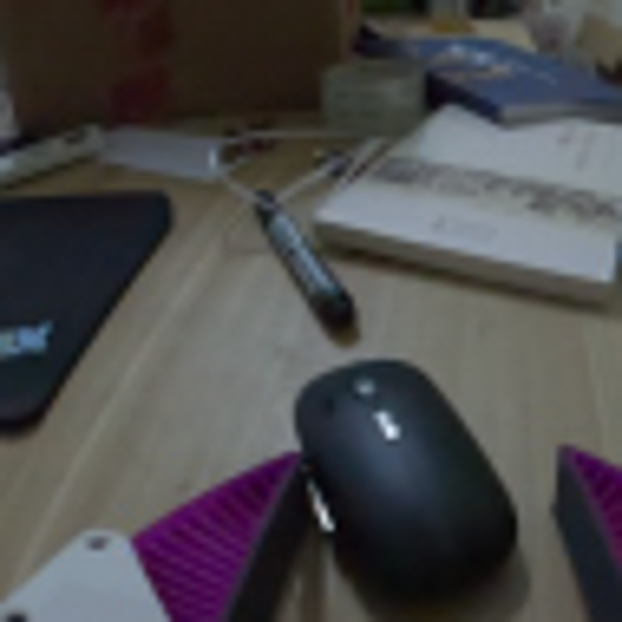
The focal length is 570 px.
How far is the surface at (265, 62) from me, looking through this camera?
The camera is 52.8 centimetres from the surface at (265, 62).
Report the point-to-point distance between the surface at (448, 546) and the surface at (265, 62).
49.4 centimetres
Of the two, the surface at (520, 147) and the surface at (49, 75), which one is farther back?
The surface at (49, 75), I'd say.
How far off is the surface at (49, 448) from the surface at (500, 363)?
Best guess: 20.8 centimetres.
Work out which of the surface at (448, 546) and the surface at (500, 363) is closer to the camera.
The surface at (448, 546) is in front.
Guess how far the surface at (193, 193) is from the lens.
42.4 centimetres.
The surface at (49, 75) and the surface at (193, 193): distance?
My estimate is 30.5 centimetres.
